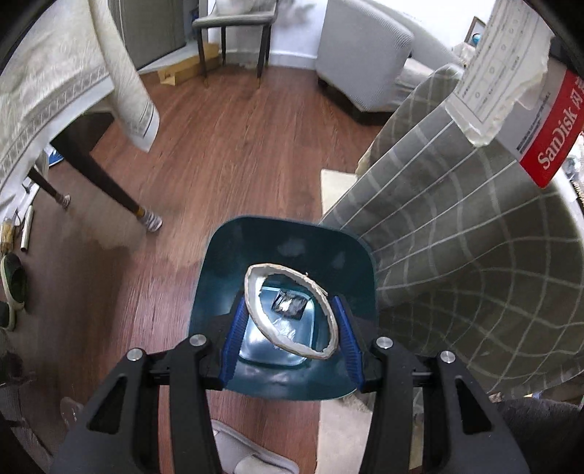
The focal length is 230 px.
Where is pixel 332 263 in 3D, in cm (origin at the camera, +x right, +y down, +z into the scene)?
(7.2, 3.7, 37.9)

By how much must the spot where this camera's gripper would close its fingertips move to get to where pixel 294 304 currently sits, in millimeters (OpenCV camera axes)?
(10, 111, 375)

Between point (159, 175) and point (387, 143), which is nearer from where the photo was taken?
point (387, 143)

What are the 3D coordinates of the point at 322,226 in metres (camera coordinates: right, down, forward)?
(0.044, -0.020, 0.299)

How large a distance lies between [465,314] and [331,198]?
0.555 metres

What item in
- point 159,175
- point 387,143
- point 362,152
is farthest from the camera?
point 362,152

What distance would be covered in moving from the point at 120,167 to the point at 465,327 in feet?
3.520

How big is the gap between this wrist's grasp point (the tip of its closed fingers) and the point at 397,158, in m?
0.180

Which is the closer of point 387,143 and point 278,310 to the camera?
point 387,143

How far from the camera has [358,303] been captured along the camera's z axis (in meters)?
0.307

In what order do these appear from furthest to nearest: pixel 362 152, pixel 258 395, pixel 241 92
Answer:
pixel 241 92, pixel 362 152, pixel 258 395

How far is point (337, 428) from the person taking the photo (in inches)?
15.38

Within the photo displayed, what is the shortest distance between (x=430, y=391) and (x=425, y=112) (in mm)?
314

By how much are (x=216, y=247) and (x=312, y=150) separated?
639 millimetres

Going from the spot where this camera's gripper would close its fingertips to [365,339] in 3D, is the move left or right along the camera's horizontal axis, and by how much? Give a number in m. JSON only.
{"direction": "right", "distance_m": 0.030}

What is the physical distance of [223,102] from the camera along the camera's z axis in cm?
90.6

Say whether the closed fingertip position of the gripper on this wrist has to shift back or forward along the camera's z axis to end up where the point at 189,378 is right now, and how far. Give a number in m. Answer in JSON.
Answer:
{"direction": "back", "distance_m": 0.074}

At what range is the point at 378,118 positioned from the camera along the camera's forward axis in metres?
0.992

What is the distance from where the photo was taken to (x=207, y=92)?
3.118 ft

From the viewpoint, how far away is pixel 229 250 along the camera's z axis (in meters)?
0.332

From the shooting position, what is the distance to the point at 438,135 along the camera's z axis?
154mm

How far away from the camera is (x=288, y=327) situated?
1.592 ft

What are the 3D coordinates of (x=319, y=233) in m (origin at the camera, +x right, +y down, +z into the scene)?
(0.041, -0.012, 0.313)

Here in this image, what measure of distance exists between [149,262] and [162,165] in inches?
14.81

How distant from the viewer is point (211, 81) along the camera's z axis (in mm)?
1024

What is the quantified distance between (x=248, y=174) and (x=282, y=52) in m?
1.165

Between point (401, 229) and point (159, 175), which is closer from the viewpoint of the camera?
point (401, 229)
